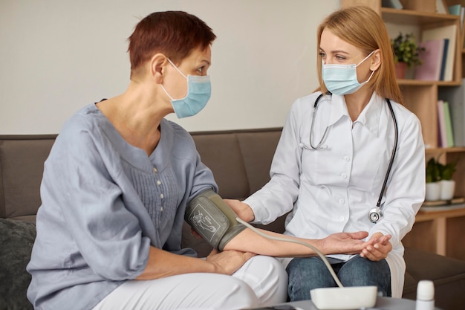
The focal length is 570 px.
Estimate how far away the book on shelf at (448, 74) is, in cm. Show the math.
Edges: (449, 25), (445, 81)
Real size ≈ 32.1 cm
Size in pixels = √((449 - 445)² + (81 - 25)²) = 56 px
Depth = focal length · real size / size in pixels = 570 · 32.1 / 56 = 326.7 cm
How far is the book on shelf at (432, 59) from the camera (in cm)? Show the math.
Edges: (434, 39), (429, 80)
Real size ≈ 24.0 cm
Size in pixels = √((434 - 429)² + (80 - 39)²) = 41 px
Depth = focal length · real size / size in pixels = 570 · 24.0 / 41 = 333.7 cm
